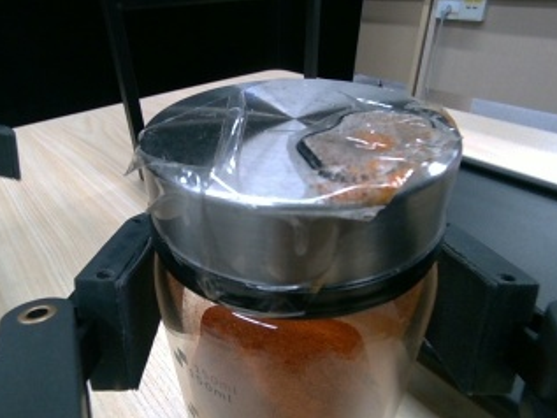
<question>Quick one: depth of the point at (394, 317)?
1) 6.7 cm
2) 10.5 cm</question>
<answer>1) 6.7 cm</answer>
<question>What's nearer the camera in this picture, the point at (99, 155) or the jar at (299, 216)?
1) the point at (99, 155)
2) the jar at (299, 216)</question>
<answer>2) the jar at (299, 216)</answer>
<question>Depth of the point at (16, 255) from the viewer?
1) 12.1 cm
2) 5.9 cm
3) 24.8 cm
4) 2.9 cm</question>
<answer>3) 24.8 cm</answer>
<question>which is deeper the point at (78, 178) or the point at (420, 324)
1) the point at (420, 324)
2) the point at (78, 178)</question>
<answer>2) the point at (78, 178)</answer>
